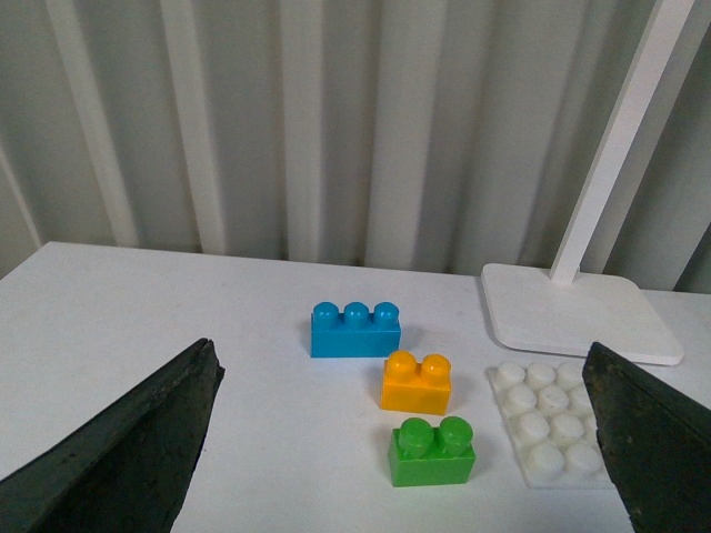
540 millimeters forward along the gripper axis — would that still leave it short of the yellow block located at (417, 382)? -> No
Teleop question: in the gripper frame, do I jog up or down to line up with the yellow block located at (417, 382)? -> It's down in the gripper's frame.
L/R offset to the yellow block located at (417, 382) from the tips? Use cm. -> Maybe 5.0 centimeters to the right.
